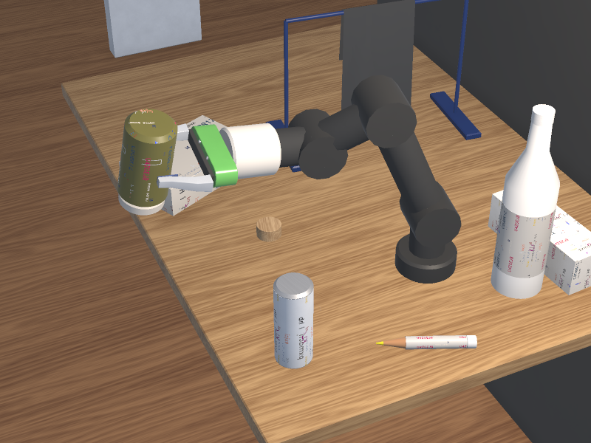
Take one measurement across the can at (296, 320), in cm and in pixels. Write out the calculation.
True size ~ 5.1 cm
Edge pixels: (274, 320), (312, 320)
Apparent size = 312 - 274 = 38 px
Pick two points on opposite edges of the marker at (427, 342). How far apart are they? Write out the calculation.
True size ~ 13.6 cm
Edge pixels: (378, 342), (476, 342)
Apparent size = 476 - 378 = 98 px
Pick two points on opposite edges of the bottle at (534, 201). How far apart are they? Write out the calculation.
True size ~ 7.4 cm
Edge pixels: (502, 196), (556, 205)
Apparent size = sqrt((556 - 502)**2 + (205 - 196)**2) = 55 px
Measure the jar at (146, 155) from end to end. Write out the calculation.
True size ~ 14.7 cm
Edge pixels: (138, 214), (153, 109)
Apparent size = sqrt((153 - 138)**2 + (214 - 109)**2) = 106 px
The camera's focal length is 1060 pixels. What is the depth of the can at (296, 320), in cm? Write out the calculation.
Depth = focal length * true size / apparent size = 1060 * 5.1 / 38 = 142.3 cm
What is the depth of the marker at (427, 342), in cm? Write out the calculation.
Depth = focal length * true size / apparent size = 1060 * 13.6 / 98 = 147.1 cm
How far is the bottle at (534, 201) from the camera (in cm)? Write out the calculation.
Depth = focal length * true size / apparent size = 1060 * 7.4 / 55 = 142.6 cm
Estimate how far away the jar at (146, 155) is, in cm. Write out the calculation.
Depth = focal length * true size / apparent size = 1060 * 14.7 / 106 = 147.0 cm
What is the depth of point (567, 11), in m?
1.710
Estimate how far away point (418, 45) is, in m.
2.193
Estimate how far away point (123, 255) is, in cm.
267.5
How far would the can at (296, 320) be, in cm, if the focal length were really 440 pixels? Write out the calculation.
Depth = focal length * true size / apparent size = 440 * 5.1 / 38 = 59.1 cm
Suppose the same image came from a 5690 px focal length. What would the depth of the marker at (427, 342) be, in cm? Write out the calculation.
Depth = focal length * true size / apparent size = 5690 * 13.6 / 98 = 789.6 cm
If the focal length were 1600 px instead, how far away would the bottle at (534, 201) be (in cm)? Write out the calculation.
Depth = focal length * true size / apparent size = 1600 * 7.4 / 55 = 215.3 cm
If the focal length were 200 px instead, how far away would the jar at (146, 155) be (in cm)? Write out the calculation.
Depth = focal length * true size / apparent size = 200 * 14.7 / 106 = 27.7 cm
